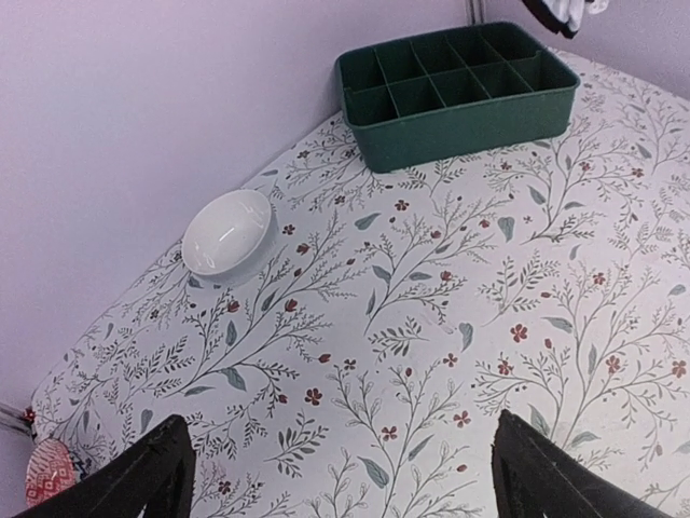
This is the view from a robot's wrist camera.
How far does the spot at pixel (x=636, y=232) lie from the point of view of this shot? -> 31.2 cm or so.
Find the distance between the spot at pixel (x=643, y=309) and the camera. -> The camera is 26.8 cm from the spot at pixel (x=643, y=309).
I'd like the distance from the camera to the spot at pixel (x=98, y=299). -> About 46.2 cm.
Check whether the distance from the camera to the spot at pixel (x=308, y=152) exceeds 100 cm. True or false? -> False.
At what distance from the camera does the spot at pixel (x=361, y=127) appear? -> 39.8 cm, roughly.
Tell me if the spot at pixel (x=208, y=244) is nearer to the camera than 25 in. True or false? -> True.
